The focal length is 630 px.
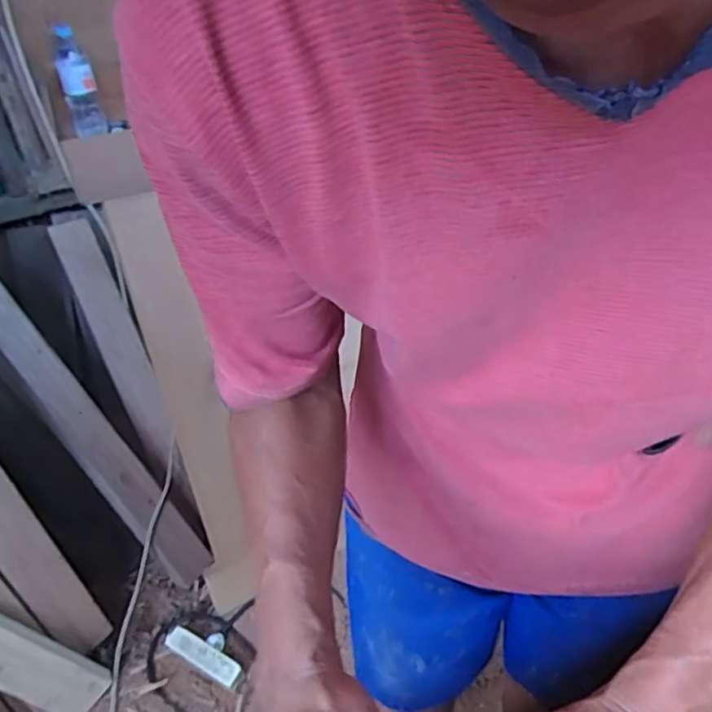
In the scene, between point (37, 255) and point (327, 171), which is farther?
point (37, 255)

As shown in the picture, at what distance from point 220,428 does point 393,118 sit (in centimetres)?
93.8

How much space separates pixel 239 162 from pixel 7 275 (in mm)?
1139

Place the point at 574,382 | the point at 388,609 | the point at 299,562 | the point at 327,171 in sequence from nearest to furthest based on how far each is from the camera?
the point at 327,171 → the point at 574,382 → the point at 299,562 → the point at 388,609

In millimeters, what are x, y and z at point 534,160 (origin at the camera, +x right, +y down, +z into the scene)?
(66, -72, 233)

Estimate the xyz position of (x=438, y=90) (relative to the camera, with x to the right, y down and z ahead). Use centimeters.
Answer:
(2.9, -9.5, 22.6)

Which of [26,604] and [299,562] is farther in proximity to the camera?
[26,604]

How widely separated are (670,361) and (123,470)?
1218mm

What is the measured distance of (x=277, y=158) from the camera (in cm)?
26.1

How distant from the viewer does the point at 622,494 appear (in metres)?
0.452

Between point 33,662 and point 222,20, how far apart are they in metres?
1.235

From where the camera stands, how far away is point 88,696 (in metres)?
1.200

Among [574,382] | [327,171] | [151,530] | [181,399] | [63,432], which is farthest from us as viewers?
[151,530]

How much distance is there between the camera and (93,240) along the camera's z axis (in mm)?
1349

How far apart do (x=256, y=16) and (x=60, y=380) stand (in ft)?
3.807

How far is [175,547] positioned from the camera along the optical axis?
136.7 centimetres

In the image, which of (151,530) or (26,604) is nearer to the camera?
(26,604)

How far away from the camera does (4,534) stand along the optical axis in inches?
43.13

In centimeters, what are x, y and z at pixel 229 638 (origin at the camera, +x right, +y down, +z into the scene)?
(-24.3, 54.0, 121.3)

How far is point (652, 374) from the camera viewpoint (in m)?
0.304

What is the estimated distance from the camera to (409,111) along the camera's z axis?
23.7 centimetres

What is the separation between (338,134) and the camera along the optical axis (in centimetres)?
25.1
